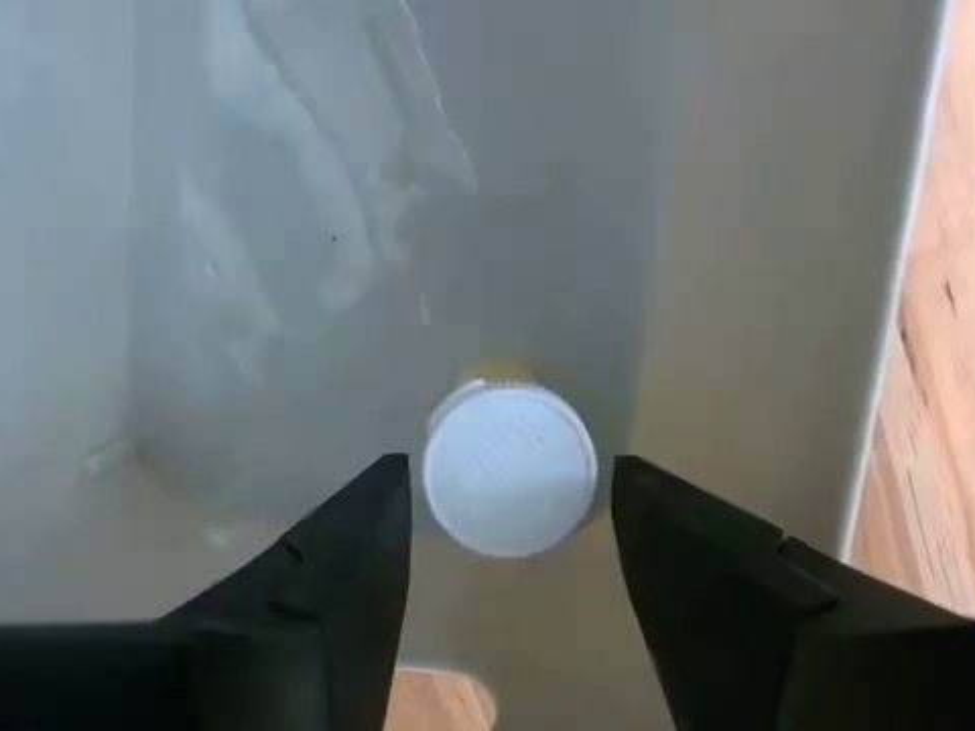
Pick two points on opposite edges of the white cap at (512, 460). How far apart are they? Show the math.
Actual span: about 2.8 cm
Edge pixels: (444, 529), (569, 404)
Span in pixels = sqrt((569 - 444)^2 + (529 - 404)^2) = 177 px
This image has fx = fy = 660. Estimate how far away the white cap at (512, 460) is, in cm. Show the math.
Depth = focal length * actual span / span in pixels = 660 * 2.8 / 177 = 10.4 cm
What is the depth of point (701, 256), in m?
0.156
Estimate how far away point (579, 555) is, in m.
0.169
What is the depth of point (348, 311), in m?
0.163
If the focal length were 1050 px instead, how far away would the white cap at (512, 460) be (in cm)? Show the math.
Depth = focal length * actual span / span in pixels = 1050 * 2.8 / 177 = 16.6 cm
